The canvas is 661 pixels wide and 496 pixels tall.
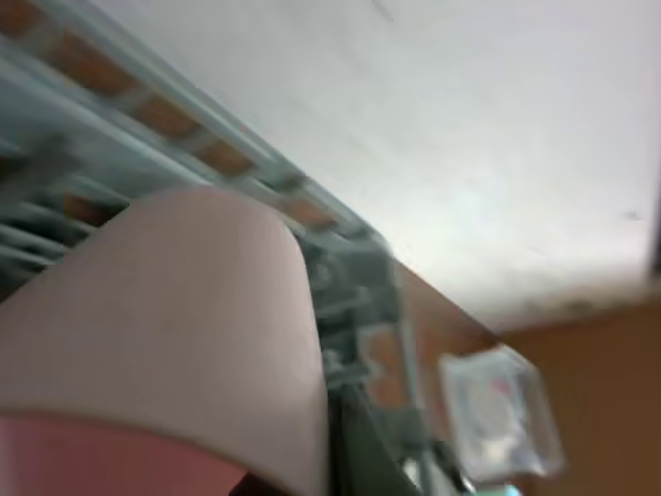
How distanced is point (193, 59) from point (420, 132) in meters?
0.217

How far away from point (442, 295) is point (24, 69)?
0.818 meters

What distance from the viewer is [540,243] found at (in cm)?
71.6

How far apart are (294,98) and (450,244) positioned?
0.389m

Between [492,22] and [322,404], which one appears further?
[492,22]

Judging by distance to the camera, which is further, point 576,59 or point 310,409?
point 576,59

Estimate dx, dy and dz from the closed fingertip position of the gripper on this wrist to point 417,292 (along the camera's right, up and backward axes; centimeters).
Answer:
(14.7, -4.1, -65.2)

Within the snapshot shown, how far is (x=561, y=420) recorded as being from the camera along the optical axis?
109.4 cm

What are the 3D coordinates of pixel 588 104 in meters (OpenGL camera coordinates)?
(0.246, 0.137, -0.424)

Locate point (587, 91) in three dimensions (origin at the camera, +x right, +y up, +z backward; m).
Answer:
(0.235, 0.143, -0.407)

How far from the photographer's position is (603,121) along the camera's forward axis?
451 millimetres

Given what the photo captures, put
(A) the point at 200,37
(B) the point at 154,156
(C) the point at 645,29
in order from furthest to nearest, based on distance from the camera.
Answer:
(C) the point at 645,29, (A) the point at 200,37, (B) the point at 154,156

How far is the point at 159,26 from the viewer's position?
304 mm

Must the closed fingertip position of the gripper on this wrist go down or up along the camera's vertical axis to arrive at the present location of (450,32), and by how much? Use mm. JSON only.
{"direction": "up", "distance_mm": 194}

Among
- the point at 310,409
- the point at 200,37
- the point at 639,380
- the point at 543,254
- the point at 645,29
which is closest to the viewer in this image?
the point at 310,409

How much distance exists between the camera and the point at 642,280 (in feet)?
3.184

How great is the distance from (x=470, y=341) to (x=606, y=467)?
0.453 metres

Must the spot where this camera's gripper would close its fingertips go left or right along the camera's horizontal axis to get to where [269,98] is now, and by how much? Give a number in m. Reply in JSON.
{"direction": "left", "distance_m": 0.050}

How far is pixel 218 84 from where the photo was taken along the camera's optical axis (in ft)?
1.163

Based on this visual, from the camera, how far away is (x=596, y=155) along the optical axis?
0.505 m

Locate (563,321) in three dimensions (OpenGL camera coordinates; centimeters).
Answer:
(61.2, -19.4, -116.9)

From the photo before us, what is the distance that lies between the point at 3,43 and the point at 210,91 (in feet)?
0.714

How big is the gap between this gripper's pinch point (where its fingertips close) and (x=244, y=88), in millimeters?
318

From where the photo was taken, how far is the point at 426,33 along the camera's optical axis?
329 mm

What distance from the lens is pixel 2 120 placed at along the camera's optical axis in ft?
0.570

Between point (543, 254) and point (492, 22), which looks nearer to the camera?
point (492, 22)

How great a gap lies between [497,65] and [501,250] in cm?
41.1
